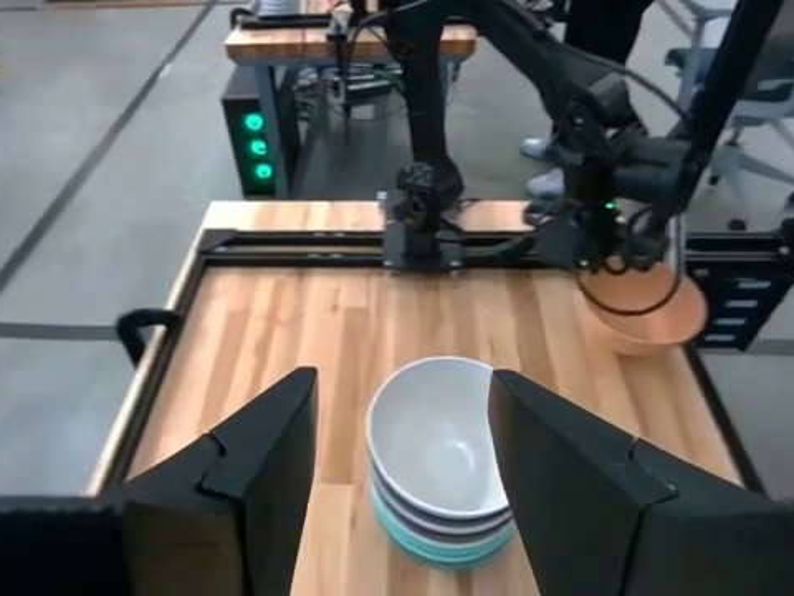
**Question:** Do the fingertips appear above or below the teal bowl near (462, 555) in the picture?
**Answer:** In the picture, the fingertips are above the teal bowl near (462, 555).

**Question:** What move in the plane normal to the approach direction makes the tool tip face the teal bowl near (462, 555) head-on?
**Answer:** It needs 77 millimeters right and 320 millimeters down.

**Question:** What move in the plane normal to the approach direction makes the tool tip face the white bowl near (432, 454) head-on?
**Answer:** It needs 54 millimeters right and 254 millimeters down.

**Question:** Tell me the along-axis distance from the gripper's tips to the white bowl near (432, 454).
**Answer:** 333 millimeters ahead.

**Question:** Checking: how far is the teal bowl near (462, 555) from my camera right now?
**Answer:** About 477 millimeters from the camera.

